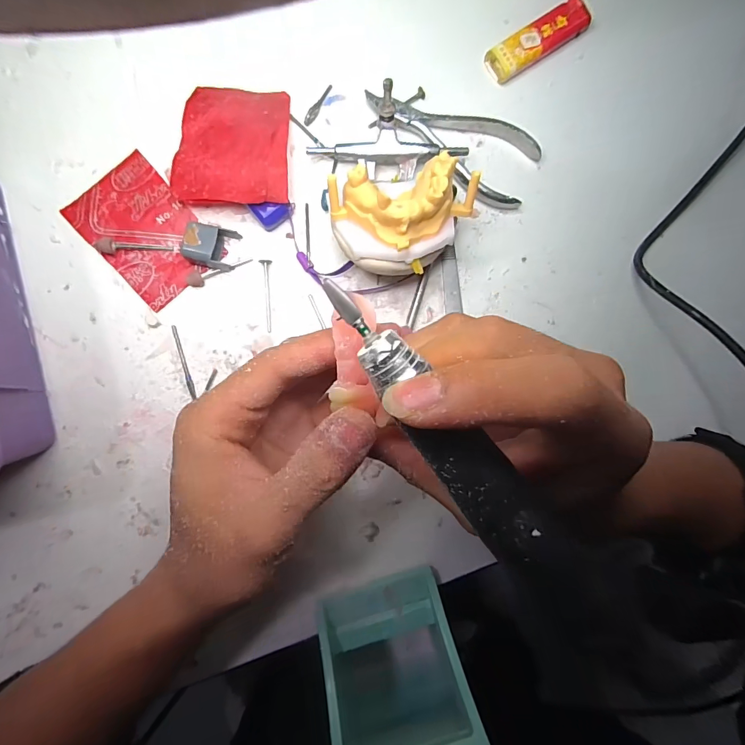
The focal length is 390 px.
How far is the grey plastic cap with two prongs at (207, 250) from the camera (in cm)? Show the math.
Opposite edges: (178, 251), (232, 266)
Physical size across the view: about 3.5 cm
Apparent size = sqrt((232 - 178)^2 + (266 - 251)^2) = 56 px
Depth = focal length * physical size / apparent size = 390 * 3.5 / 56 = 24.4 cm
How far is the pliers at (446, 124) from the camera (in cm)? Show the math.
Opposite edges: (365, 90), (520, 205)
Physical size across the view: about 12.6 cm
Apparent size = sqrt((520 - 365)^2 + (205 - 90)^2) = 193 px
Depth = focal length * physical size / apparent size = 390 * 12.6 / 193 = 25.5 cm
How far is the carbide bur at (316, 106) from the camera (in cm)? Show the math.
Opposite edges: (330, 84), (305, 126)
Physical size across the view: about 3.2 cm
Apparent size = sqrt((330 - 305)^2 + (126 - 84)^2) = 49 px
Depth = focal length * physical size / apparent size = 390 * 3.2 / 49 = 25.5 cm
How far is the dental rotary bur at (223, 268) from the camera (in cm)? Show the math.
Opposite edges: (194, 287), (251, 258)
Physical size across the view: about 4.0 cm
Apparent size = sqrt((251 - 194)^2 + (287 - 258)^2) = 64 px
Depth = focal length * physical size / apparent size = 390 * 4.0 / 64 = 24.4 cm
